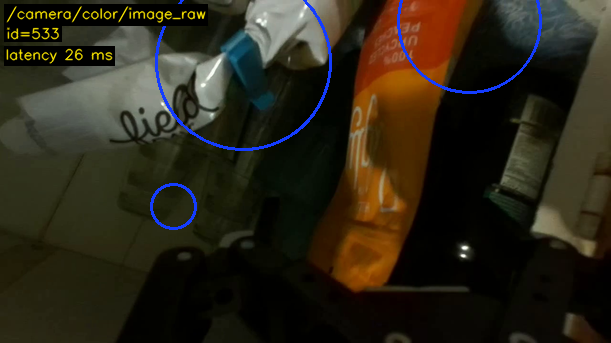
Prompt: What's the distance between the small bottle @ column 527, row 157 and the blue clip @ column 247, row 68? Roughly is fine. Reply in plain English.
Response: Around 7 inches, point to point.

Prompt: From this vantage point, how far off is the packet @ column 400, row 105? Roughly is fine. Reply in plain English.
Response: Looks like 7 inches.

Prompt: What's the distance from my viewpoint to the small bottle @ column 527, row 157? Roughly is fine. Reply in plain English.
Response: Roughly 9 inches.

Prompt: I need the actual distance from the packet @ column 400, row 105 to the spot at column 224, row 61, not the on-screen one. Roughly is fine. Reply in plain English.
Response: Straight line: 4 inches.

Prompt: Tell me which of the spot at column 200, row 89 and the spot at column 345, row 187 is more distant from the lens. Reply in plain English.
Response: The more distant is the spot at column 345, row 187.

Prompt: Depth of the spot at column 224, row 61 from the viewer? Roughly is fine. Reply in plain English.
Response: The camera is 7 inches from the spot at column 224, row 61.

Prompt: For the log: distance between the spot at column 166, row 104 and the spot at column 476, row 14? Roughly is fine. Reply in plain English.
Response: Roughly 7 inches in a straight line.

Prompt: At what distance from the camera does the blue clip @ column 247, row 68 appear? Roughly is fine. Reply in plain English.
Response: The blue clip @ column 247, row 68 sits about 7 inches away.

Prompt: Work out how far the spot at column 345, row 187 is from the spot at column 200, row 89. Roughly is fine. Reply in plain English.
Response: The distance is about 4 inches.

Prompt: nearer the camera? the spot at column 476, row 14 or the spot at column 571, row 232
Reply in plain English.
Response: The spot at column 571, row 232 is closest.

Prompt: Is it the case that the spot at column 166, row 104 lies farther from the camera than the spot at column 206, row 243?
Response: No

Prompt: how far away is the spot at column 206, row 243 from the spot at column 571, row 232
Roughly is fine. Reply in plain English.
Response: It comes to 13 inches.

